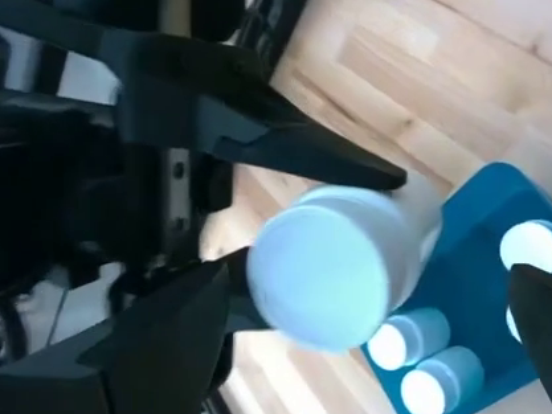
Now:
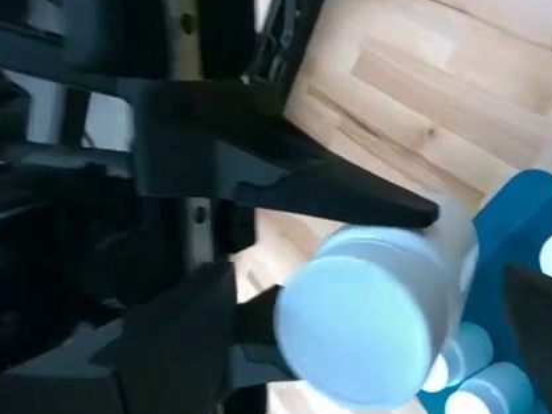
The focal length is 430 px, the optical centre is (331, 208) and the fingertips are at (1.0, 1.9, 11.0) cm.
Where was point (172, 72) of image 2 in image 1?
[161, 26]
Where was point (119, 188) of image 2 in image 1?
[103, 136]
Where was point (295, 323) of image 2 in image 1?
[266, 268]
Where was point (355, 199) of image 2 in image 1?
[330, 159]
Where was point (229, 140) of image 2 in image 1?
[213, 96]
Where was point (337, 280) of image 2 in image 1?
[310, 228]
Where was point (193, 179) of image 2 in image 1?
[177, 130]
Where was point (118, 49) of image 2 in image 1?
out of view
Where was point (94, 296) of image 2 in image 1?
[72, 239]
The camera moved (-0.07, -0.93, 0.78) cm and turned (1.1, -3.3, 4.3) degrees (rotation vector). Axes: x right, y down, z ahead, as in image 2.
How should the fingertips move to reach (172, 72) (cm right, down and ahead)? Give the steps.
Match in image 1: (161, 26)
Lens distortion: small
Corrected for the turn = (161, 26) rotated by (-1.1, 3.3, -4.3) degrees = (178, 51)
Disparity in y = 51 − 72 = -21 px
Pixels from centre = 51 − 208 = -157 px
Depth = (focal length × move down − pixels from centre × move ahead) ÷ disparity = (430 × (-0.93) − (-157) × 0.78) ÷ (-21) = (-399.9 − (-122.46)) ÷ (-21) = -277.44 ÷ (-21) = 13.2 cm
Right of the camera = (x − centre x) × depth ÷ focal length = (172 − 331) × 13.2 ÷ 430 = -4.9 cm
Down from the camera = (y − centre y) × depth ÷ focal length = (72 − 208) × 13.2 ÷ 430 = -4.2 cm
Offset = (right, down, depth) − fingertips = (-4.9, -4.2, 13.2) − (1.0, 1.9, 11.0) = (-5.9, -6.1, 2.2) cm
Would closing now pinch that exact spot? no
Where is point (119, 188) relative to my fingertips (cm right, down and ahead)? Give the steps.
Match in image 1: (103, 136)
Lens distortion: small
Corrected for the turn = (103, 136) rotated by (-1.1, 3.3, -4.3) degrees = (130, 162)
Disparity in y = 162 − 188 = -26 px
Pixels from centre = 162 − 208 = -46 px
Depth = (focal length × move down − pixels from centre × move ahead) ÷ disparity = (430 × (-0.93) − (-46) × 0.78) ÷ (-26) = (-399.9 − (-35.88)) ÷ (-26) = -364.02 ÷ (-26) = 14.0 cm
Right of the camera = (x − centre x) × depth ÷ focal length = (119 − 331) × 14.0 ÷ 430 = -6.9 cm
Down from the camera = (y − centre y) × depth ÷ focal length = (188 − 208) × 14.0 ÷ 430 = -0.7 cm
Offset = (right, down, depth) − fingertips = (-6.9, -0.7, 14.0) − (1.0, 1.9, 11.0) = (-7.9, -2.6, 3.0) cm
Would closing now pinch that exact spot? no
